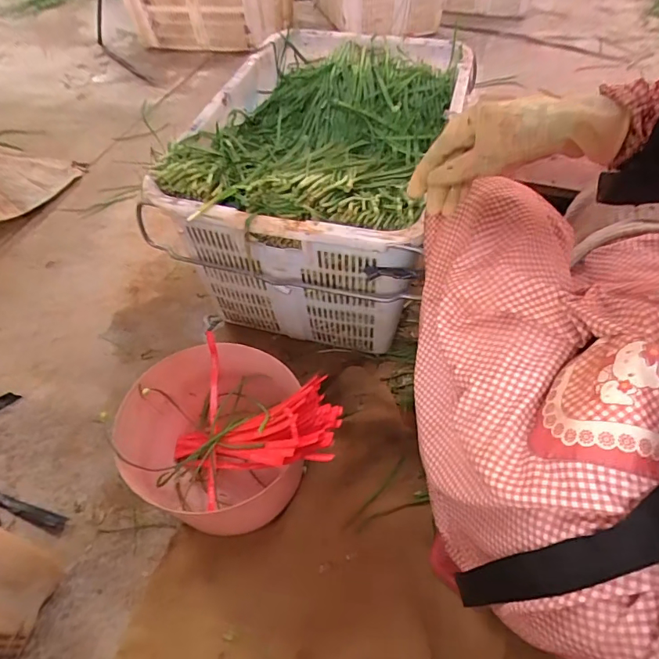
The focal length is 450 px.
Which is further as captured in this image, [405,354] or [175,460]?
[405,354]

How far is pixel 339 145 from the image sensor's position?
3.176 ft

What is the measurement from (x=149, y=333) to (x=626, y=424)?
3.184ft

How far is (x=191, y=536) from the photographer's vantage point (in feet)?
2.438

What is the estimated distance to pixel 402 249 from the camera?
66.3 cm

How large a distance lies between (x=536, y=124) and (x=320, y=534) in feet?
2.123

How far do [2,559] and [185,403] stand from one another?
337 mm

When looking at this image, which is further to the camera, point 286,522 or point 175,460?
point 175,460

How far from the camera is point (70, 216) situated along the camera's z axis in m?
1.369

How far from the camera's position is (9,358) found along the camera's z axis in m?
1.023

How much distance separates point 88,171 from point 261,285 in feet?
3.439

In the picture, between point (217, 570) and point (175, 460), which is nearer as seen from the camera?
point (217, 570)

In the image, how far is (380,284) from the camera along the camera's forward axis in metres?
0.759

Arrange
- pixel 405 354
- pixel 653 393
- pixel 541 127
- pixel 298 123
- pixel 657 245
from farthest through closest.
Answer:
pixel 298 123 → pixel 405 354 → pixel 657 245 → pixel 541 127 → pixel 653 393

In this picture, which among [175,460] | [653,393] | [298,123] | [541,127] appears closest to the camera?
[653,393]

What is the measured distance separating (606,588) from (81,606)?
2.458 ft

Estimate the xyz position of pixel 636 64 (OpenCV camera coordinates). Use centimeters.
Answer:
(116.4, -100.4, 172.1)

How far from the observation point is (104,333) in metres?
1.057

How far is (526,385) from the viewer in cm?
38.9

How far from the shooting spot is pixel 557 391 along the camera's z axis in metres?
0.359

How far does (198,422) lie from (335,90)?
0.802 m

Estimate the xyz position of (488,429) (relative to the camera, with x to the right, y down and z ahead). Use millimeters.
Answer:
(134, 84, 383)

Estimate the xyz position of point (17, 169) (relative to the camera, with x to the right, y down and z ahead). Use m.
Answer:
(-1.056, -0.542, 1.538)
